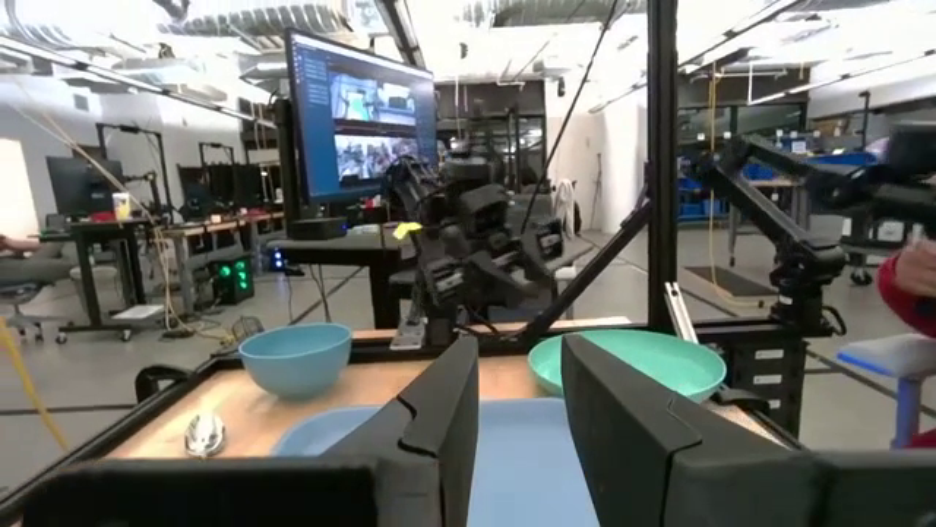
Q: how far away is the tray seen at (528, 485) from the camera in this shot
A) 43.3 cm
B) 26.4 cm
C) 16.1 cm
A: A
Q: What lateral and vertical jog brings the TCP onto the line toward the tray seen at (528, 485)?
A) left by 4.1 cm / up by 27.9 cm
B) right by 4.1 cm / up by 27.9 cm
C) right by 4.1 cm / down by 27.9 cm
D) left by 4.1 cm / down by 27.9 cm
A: C
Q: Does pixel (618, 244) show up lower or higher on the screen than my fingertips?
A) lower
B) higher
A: B
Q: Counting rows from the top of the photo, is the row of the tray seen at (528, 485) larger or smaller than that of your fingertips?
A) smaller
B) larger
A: B
